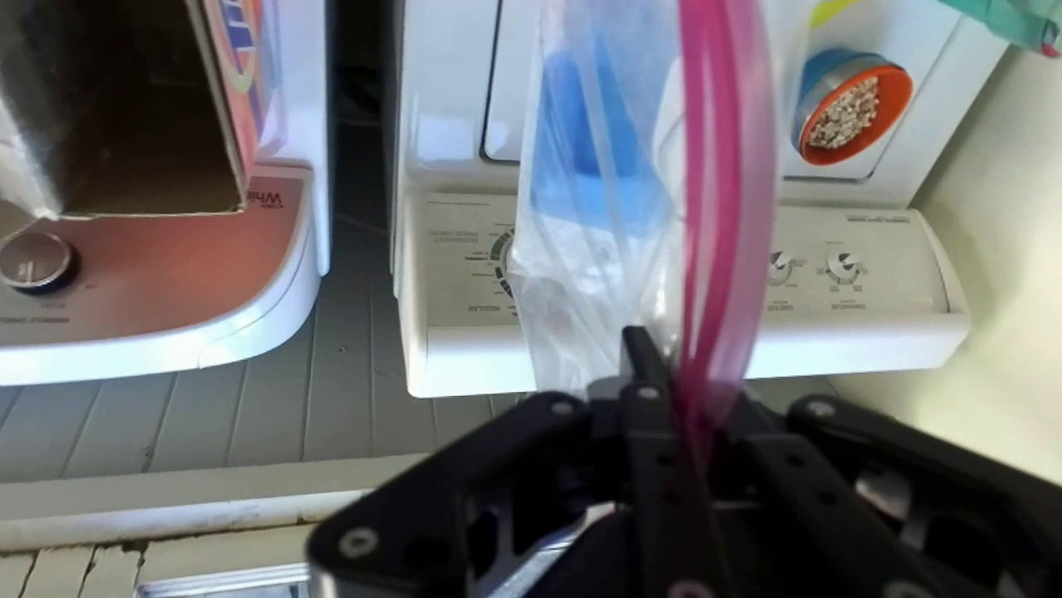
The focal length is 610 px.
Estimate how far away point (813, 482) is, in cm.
9.2
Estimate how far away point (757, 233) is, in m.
0.125
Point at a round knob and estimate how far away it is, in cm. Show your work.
Location: (38, 256)
Edge pixels: (38, 232), (38, 293)
Apparent size = 293 - 232 = 61 px
Physical size: about 5.1 cm
Distance from the camera = focal length * physical size / apparent size = 610 * 5.1 / 61 = 51.0 cm
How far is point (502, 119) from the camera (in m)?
0.620
